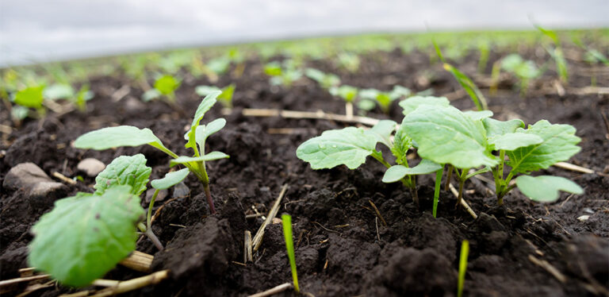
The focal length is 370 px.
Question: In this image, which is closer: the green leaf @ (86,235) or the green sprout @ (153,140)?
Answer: The green leaf

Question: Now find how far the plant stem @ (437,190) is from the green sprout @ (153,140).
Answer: 13.7 centimetres

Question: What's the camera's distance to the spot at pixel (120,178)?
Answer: 18.6 centimetres

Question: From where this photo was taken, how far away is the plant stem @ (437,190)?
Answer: 18.4 centimetres

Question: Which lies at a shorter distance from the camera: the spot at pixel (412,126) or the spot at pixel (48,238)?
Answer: The spot at pixel (48,238)

